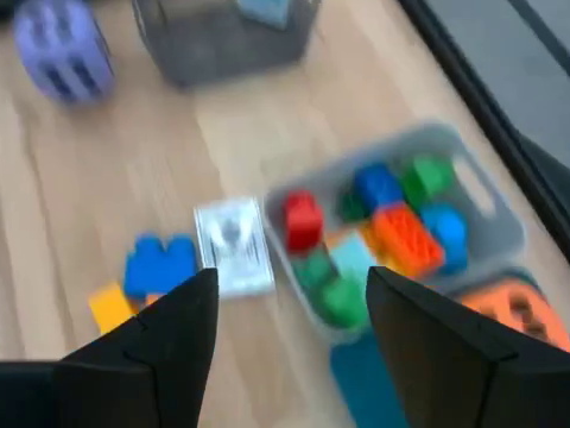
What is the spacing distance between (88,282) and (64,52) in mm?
235

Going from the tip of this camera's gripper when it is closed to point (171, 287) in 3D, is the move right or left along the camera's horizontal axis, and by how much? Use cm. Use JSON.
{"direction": "left", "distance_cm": 10.6}

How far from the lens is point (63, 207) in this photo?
15.59 inches

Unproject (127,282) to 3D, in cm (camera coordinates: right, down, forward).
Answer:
(-14.6, 6.3, 34.4)

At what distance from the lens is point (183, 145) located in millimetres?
428

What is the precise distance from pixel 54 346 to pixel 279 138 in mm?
315

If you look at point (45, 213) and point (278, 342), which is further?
point (45, 213)

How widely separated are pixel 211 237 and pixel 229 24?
0.286 meters

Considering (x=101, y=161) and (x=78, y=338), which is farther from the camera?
(x=101, y=161)

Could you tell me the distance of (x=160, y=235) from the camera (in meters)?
0.392

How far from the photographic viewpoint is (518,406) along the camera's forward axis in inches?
2.15

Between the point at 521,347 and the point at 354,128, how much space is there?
402 millimetres

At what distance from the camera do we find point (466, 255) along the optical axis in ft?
1.187

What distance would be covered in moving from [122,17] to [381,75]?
13.41 inches

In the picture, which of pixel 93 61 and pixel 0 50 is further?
pixel 0 50

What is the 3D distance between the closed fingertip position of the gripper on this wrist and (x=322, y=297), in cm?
21.7

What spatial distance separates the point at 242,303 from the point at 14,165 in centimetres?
30.2

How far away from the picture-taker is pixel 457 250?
1.165 ft

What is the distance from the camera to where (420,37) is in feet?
1.620

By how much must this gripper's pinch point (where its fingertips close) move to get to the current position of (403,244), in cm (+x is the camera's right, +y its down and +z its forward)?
(10.2, 0.8, 24.0)

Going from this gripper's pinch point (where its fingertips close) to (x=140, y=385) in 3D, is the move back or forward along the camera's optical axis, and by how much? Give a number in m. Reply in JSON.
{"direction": "back", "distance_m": 0.057}

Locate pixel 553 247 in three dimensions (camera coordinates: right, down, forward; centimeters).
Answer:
(27.0, 3.4, 40.7)

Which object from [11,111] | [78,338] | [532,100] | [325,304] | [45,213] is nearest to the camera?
[325,304]

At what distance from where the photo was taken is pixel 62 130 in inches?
16.80

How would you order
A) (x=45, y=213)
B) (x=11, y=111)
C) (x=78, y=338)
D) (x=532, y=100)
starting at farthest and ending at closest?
(x=532, y=100)
(x=11, y=111)
(x=45, y=213)
(x=78, y=338)

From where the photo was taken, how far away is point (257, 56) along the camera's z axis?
0.459m

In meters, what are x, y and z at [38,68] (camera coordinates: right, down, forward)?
(-0.256, -0.151, 0.376)
